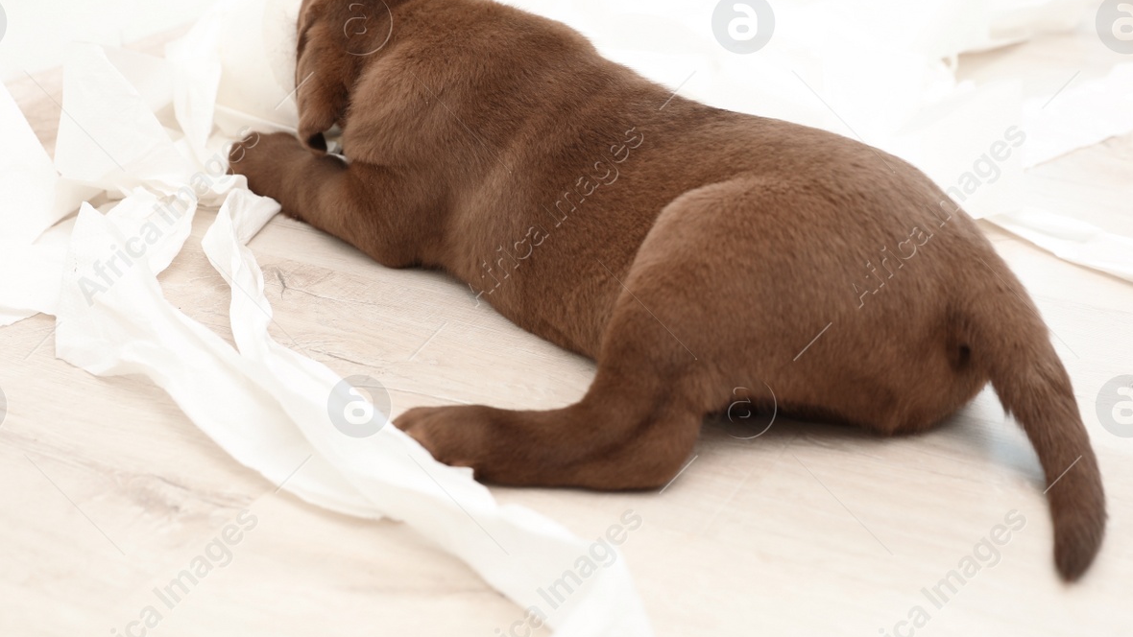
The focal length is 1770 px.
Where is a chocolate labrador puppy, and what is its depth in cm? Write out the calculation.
Pixel: (651, 244)
Opposite edges: (301, 84), (1087, 440)
Apparent size = √((1087 - 301)² + (440 - 84)²) = 863 px
True size ≈ 40.0 cm
Distance from the camera = focal length · true size / apparent size = 1770 · 40.0 / 863 = 82.0 cm
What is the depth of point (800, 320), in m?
0.78
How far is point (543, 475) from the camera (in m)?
0.78
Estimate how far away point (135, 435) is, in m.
0.83
